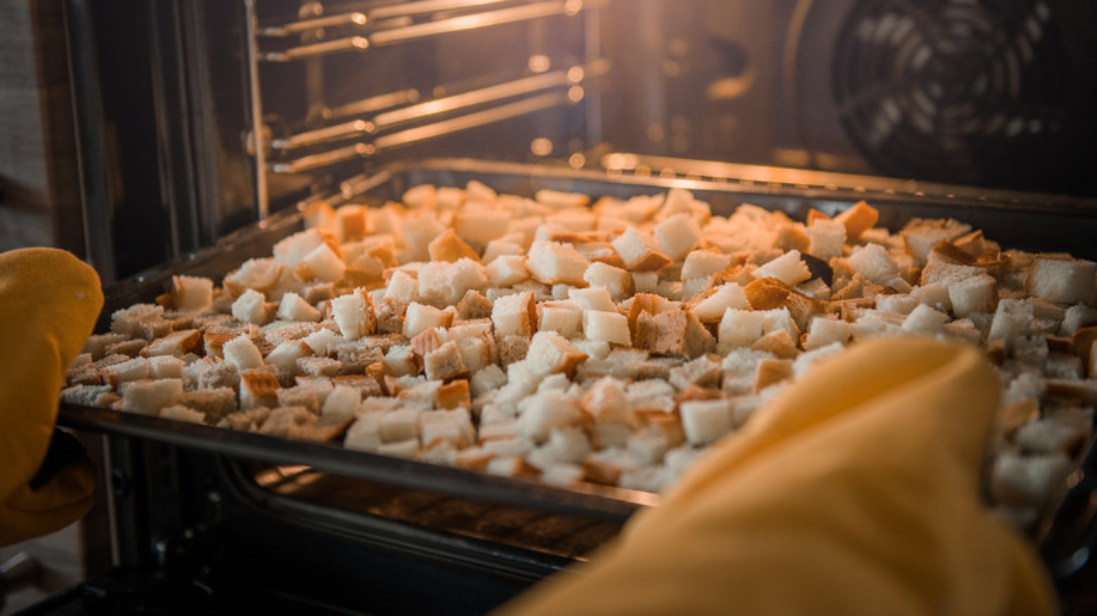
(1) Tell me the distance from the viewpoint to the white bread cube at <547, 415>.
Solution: Roughly 49.1 cm.
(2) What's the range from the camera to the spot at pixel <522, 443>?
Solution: The camera is 49.2 cm from the spot at pixel <522, 443>.
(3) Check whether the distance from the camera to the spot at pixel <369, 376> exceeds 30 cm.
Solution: yes
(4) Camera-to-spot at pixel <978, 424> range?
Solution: Depth: 41.2 cm.
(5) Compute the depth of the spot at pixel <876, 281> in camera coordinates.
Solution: 62.7 cm from the camera.
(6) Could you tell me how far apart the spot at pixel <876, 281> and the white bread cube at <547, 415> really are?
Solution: Around 19.4 cm, point to point.
